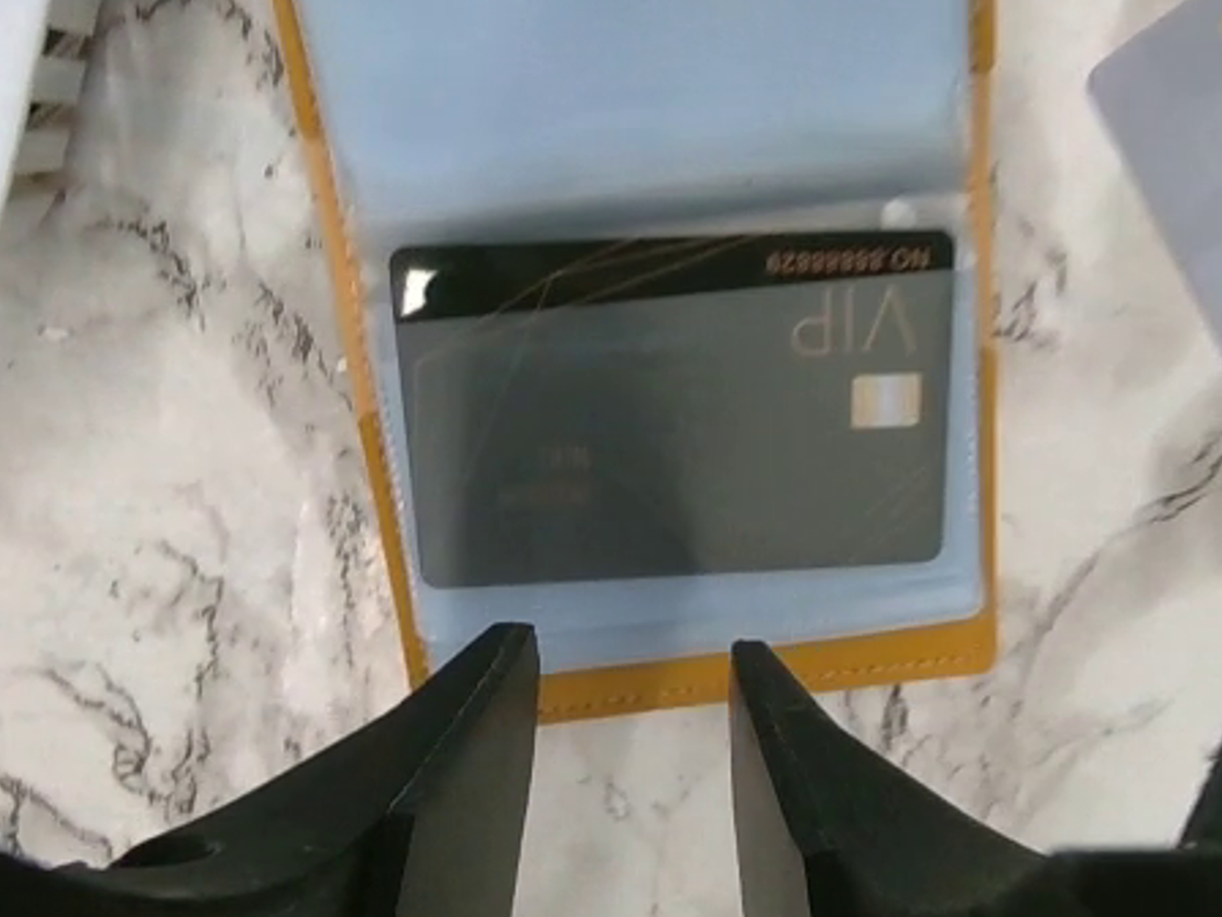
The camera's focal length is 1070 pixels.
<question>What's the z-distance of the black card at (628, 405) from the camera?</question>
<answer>Roughly 166 mm</answer>
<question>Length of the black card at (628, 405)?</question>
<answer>Roughly 85 mm</answer>
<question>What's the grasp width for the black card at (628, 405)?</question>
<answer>Roughly 53 mm</answer>
